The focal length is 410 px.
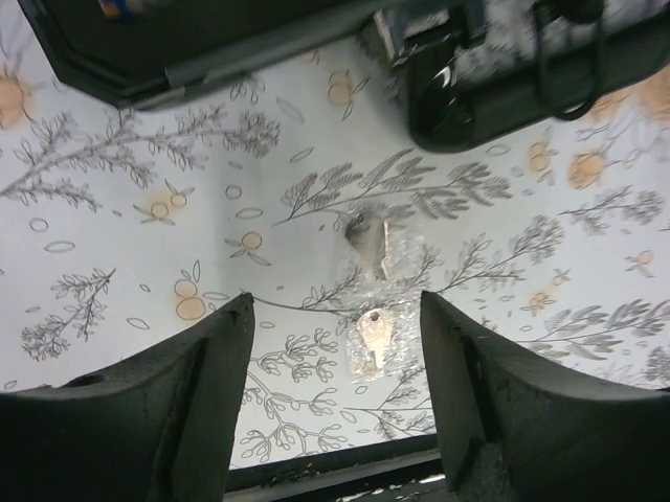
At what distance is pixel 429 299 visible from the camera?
140mm

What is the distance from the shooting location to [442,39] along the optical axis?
12.8 cm

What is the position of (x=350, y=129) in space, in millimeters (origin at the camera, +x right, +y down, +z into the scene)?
(4, -53, 176)

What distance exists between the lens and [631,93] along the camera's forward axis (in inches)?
7.56

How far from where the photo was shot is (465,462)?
0.098m

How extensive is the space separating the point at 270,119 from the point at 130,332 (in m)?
0.114

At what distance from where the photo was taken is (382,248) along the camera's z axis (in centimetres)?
19.3

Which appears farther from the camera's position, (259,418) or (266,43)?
(259,418)

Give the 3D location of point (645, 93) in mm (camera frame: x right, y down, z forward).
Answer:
(145, -76, 193)

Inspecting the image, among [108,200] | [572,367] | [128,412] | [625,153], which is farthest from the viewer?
[572,367]

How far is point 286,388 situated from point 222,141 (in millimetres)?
122

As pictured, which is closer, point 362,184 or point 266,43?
point 266,43

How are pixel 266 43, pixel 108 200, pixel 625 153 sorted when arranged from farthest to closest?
1. pixel 625 153
2. pixel 108 200
3. pixel 266 43

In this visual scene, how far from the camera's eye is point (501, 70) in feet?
0.585

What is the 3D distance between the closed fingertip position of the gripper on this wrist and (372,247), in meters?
0.051

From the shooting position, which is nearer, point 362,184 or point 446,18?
point 446,18

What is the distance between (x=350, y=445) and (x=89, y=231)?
0.167 m

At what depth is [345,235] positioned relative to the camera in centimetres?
18.9

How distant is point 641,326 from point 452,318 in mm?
183

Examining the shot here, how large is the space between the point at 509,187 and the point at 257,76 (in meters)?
0.125

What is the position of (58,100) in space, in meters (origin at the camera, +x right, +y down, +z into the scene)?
(-0.108, -0.058, 0.155)

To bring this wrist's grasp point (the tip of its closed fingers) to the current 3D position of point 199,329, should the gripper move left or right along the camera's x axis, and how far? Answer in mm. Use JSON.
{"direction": "left", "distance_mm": 35}

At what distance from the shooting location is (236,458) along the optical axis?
0.698 ft

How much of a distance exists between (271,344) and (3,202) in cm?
12.5

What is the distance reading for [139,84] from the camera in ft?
0.368

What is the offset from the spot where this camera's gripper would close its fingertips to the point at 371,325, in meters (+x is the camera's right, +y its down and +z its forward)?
(0.017, 0.017, 0.054)

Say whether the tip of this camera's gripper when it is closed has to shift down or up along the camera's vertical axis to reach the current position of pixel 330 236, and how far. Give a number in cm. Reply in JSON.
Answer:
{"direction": "up", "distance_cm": 2.7}
